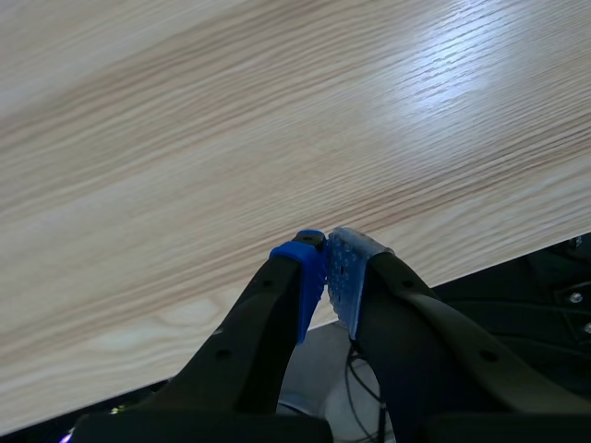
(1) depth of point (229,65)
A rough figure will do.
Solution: 22 cm
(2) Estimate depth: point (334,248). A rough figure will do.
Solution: 11 cm
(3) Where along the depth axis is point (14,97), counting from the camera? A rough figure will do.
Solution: 25 cm
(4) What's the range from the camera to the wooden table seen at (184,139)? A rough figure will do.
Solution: 22 cm
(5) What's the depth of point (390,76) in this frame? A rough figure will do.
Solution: 20 cm
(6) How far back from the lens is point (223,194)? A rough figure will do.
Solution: 21 cm
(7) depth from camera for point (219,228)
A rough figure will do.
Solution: 21 cm
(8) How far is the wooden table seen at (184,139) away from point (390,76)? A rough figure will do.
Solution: 12 cm
